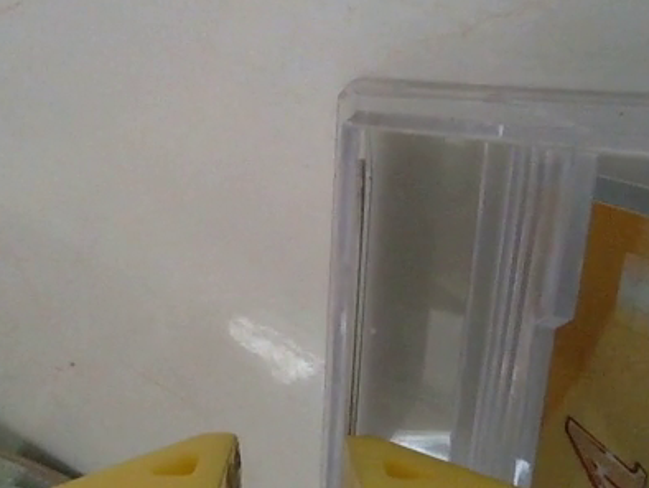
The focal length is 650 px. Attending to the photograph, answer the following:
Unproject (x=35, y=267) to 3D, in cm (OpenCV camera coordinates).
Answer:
(-8.9, 0.7, 19.3)

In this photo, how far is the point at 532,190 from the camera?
13.1 cm

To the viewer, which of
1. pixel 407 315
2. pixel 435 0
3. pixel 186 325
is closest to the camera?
pixel 435 0

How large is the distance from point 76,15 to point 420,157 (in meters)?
0.097

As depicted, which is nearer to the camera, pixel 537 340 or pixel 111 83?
pixel 537 340

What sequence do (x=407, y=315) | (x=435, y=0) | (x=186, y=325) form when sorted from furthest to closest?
(x=186, y=325), (x=407, y=315), (x=435, y=0)

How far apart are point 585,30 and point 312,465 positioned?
0.121 meters

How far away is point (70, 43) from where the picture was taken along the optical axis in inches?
6.53

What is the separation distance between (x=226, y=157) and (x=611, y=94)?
8.5 cm

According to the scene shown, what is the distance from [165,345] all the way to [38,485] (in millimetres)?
73

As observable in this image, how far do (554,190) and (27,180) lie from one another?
144 millimetres

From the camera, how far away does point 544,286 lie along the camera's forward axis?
0.432 ft

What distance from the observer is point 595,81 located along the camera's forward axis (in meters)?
0.122

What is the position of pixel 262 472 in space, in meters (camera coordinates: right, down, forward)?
(-0.017, 0.063, 0.178)

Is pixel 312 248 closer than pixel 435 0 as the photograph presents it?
No

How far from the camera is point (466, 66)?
130mm

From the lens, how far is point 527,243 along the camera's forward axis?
0.133 metres

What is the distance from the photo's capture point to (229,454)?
8.4 cm

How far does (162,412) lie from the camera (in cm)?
18.7

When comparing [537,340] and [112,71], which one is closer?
[537,340]

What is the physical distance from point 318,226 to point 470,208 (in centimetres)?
3.5

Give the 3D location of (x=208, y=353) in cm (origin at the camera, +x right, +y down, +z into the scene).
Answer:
(-3.2, 3.0, 17.5)

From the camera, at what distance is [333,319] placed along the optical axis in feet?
0.515
